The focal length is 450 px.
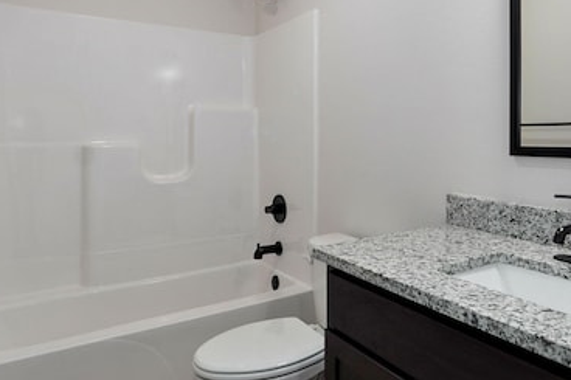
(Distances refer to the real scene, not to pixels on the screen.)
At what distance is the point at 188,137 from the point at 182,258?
0.70m

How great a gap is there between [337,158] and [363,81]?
16.0 inches

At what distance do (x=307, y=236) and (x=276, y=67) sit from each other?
0.99 metres

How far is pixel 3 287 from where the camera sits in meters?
2.43

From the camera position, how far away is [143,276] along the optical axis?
2.68m

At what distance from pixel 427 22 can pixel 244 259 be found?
1.90 m

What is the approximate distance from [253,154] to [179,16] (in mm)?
934

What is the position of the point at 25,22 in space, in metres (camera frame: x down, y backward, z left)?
(-0.84, -2.34, 1.26)

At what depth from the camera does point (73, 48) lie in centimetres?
244

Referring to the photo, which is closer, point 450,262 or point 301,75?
point 450,262

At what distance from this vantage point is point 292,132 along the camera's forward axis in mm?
2469

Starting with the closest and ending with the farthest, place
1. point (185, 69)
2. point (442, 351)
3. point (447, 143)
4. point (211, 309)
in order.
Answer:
point (442, 351) < point (447, 143) < point (211, 309) < point (185, 69)

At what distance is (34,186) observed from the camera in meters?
2.44

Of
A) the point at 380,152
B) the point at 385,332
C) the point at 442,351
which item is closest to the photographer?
the point at 442,351

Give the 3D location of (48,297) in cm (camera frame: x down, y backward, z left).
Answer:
(51, -249, 114)

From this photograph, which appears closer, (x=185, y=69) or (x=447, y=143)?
(x=447, y=143)

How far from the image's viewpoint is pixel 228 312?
2.16 metres

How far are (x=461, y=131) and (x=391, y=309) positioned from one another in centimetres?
72

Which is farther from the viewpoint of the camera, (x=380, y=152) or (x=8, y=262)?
(x=8, y=262)

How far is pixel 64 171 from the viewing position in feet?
8.16

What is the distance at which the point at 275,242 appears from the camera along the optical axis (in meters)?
2.74

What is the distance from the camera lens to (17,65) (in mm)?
2358

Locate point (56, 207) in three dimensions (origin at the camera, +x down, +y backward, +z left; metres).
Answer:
(0.07, -2.49, 1.13)
